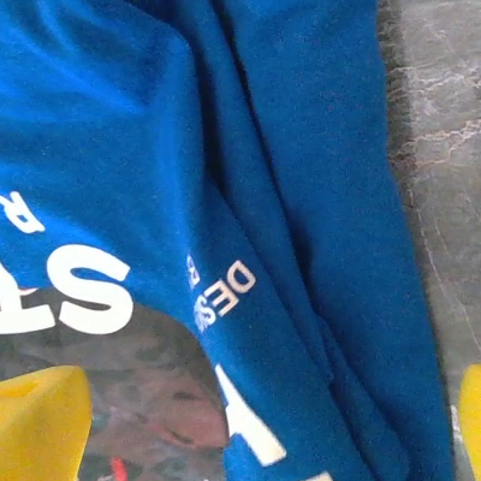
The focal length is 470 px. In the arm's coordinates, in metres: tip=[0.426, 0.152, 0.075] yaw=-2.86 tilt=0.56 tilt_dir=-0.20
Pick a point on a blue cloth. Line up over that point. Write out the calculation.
Blue cloth: pixel (137, 116)
Going straight down, the gripper lands at: (339, 321)
Gap right in the picture ~ -0.050 m
Gap up in the picture ~ 0.053 m
Picture right, in the arm's axes = (cos(yaw), sin(yaw)) = (cos(-2.86), sin(-2.86)) = (-0.961, -0.278)
Picture up, in the arm's axes = (-sin(yaw), cos(yaw)) = (0.278, -0.961)
Move = gap right * picture right + gap up * picture up = -0.050 * (-0.961, -0.278) + 0.053 * (0.278, -0.961) = (0.063, -0.037) m
New position = tip + move = (0.426, 0.152) + (0.063, -0.037) = (0.489, 0.115) m
Length of the move = sqrt(0.063**2 + (-0.037)**2) = 0.073 m
Lined up before the move (within 0.02 m)? 0.073 >= 0.02, so no
